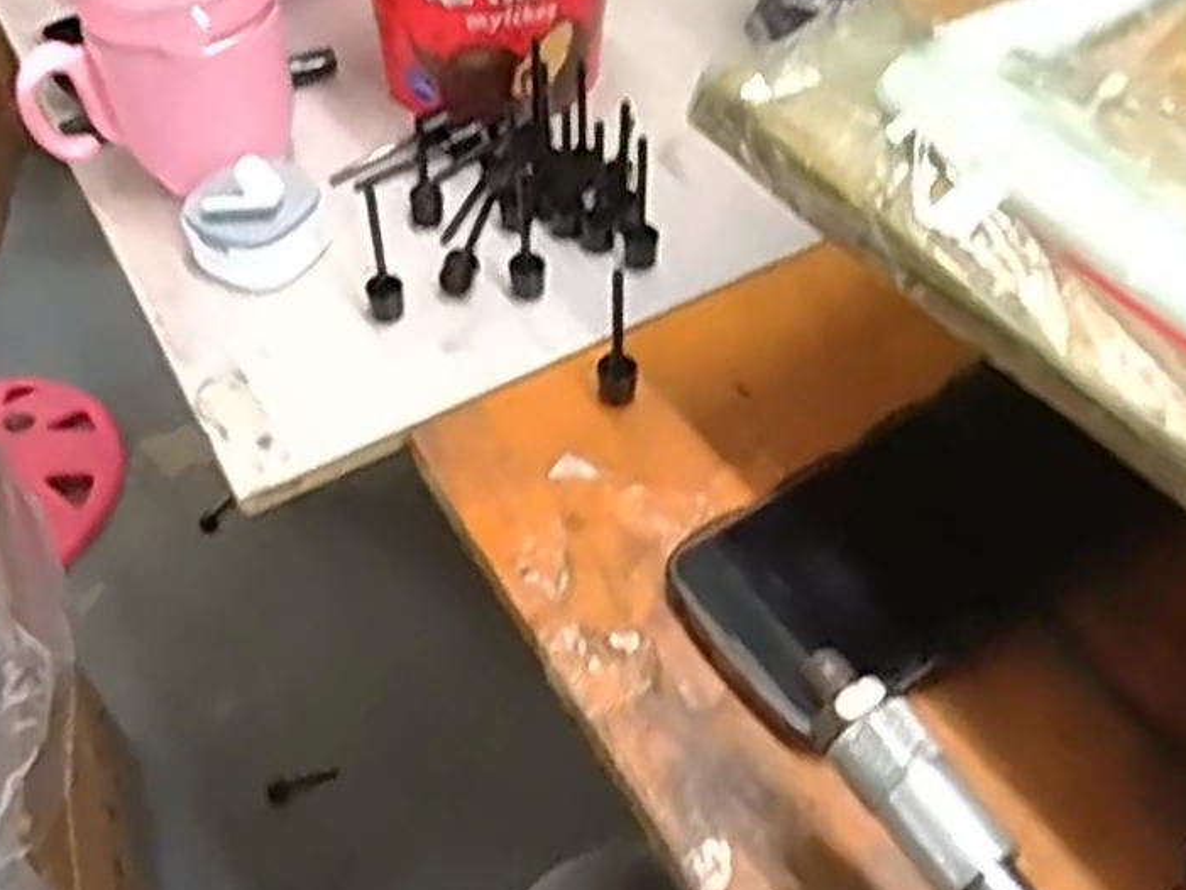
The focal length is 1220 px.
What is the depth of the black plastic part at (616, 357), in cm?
44.1
